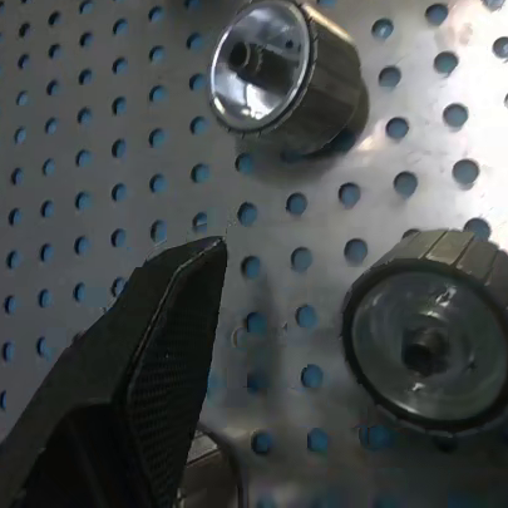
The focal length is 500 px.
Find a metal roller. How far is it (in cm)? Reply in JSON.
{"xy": [284, 65], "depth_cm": 12.2}
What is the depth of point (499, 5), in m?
0.128
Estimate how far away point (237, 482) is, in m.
0.128
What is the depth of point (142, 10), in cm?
17.5
